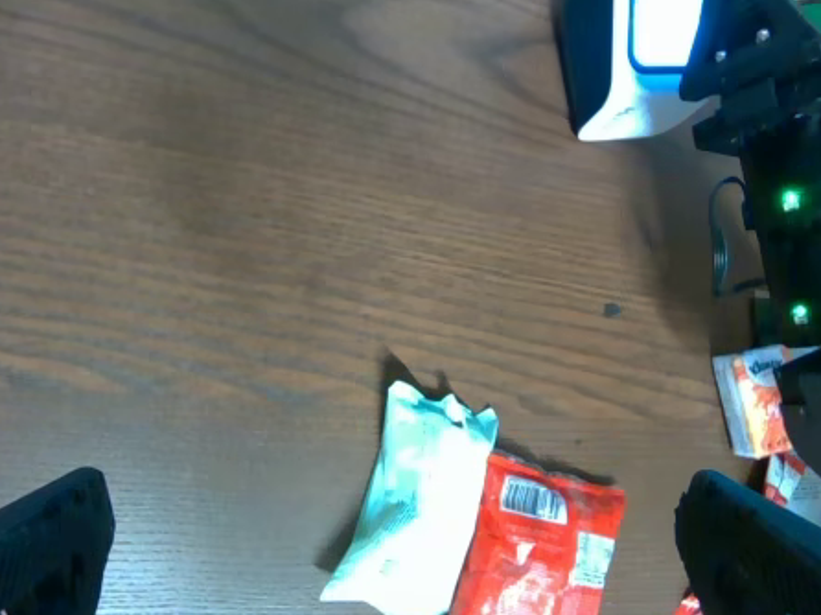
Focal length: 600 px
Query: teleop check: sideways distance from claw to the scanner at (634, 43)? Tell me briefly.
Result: Estimate: 0.157 meters right.
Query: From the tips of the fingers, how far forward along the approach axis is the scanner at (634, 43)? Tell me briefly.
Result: About 0.342 meters.
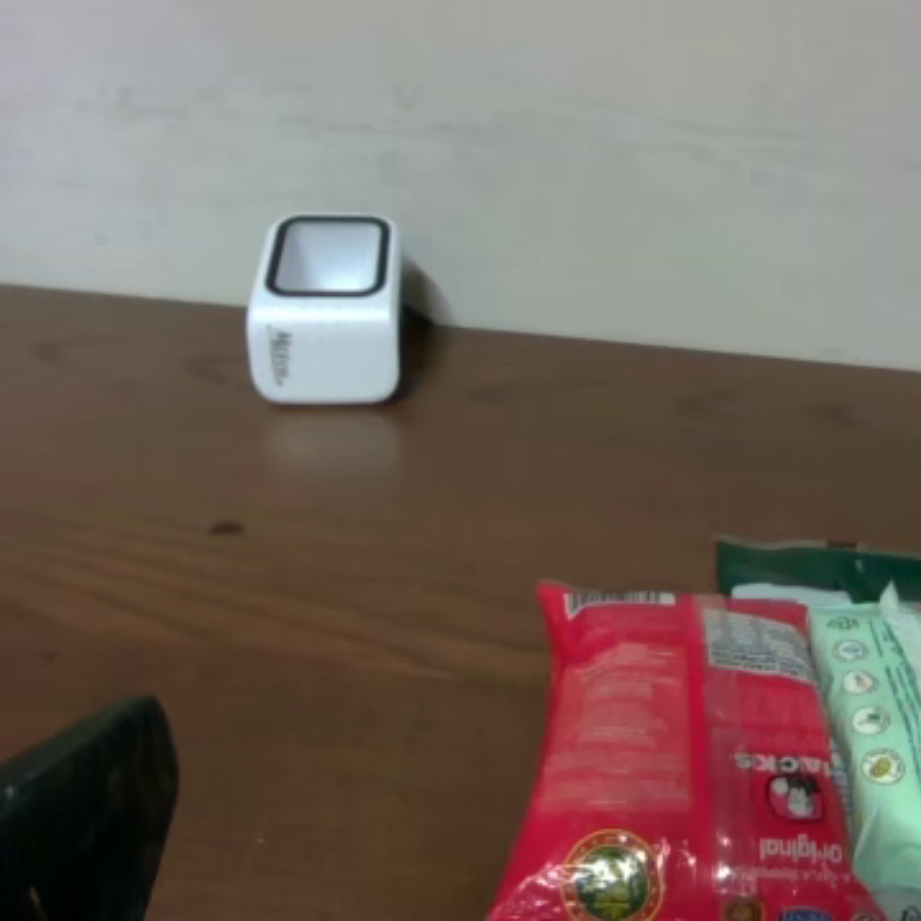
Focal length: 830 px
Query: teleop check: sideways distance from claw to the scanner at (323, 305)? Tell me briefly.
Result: Estimate: 0.151 meters left.
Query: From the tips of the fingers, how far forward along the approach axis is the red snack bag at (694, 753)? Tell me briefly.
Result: About 0.122 meters.
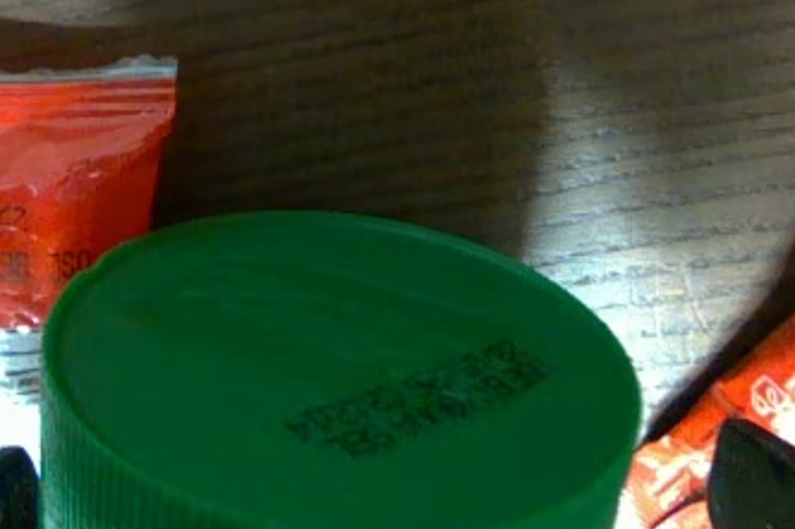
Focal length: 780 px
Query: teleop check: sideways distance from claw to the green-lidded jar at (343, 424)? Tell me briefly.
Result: Estimate: 0.001 meters left.
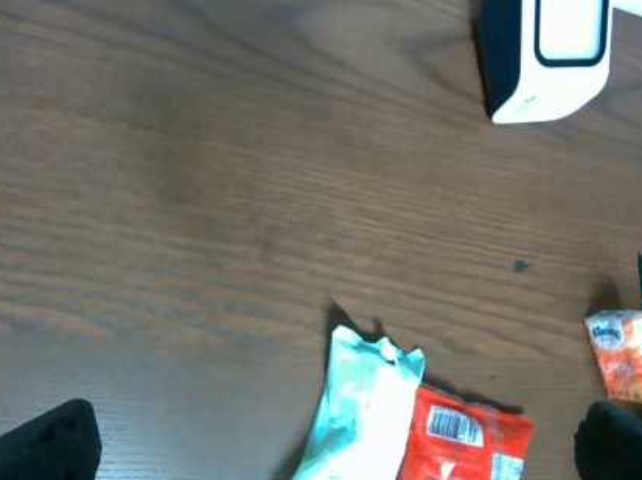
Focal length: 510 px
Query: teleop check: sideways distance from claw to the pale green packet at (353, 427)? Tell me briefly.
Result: Estimate: 0.014 meters right.
